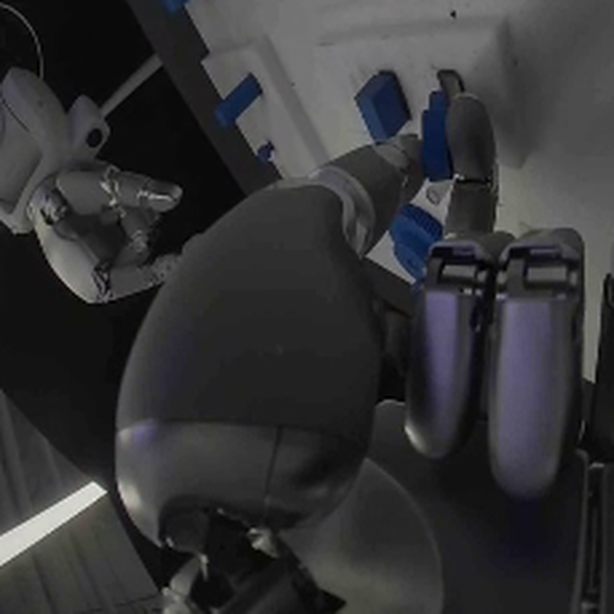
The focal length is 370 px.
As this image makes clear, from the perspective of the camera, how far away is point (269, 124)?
308 millimetres

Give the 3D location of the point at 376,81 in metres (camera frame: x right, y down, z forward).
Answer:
(0.029, -0.080, 0.147)

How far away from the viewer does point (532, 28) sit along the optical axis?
0.279ft

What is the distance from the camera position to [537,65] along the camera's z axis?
9.3 cm

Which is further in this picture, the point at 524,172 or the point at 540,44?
the point at 524,172

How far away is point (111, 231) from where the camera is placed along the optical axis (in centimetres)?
34.4

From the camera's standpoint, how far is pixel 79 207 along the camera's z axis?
0.320 metres

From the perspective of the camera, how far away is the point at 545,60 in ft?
0.291

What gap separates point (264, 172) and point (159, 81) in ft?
3.977

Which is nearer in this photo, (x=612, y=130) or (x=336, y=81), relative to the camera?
(x=612, y=130)

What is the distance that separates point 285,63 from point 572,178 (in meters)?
0.202

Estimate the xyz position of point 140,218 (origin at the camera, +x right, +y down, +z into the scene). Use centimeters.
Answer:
(-16.8, -6.2, 34.8)

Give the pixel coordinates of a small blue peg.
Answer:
(435, 132)

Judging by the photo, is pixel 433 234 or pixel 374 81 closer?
pixel 374 81

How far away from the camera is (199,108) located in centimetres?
61.5

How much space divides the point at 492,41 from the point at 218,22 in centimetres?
27.0

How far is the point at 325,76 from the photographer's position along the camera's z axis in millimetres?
190
